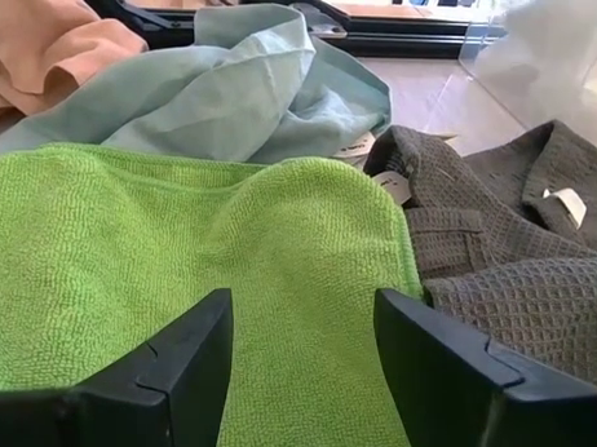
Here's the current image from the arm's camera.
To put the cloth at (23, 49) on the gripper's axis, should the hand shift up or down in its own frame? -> up
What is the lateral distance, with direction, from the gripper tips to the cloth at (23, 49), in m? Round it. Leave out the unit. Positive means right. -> -0.18
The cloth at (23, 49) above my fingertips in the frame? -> yes
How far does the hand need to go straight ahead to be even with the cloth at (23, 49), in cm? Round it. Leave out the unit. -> 21
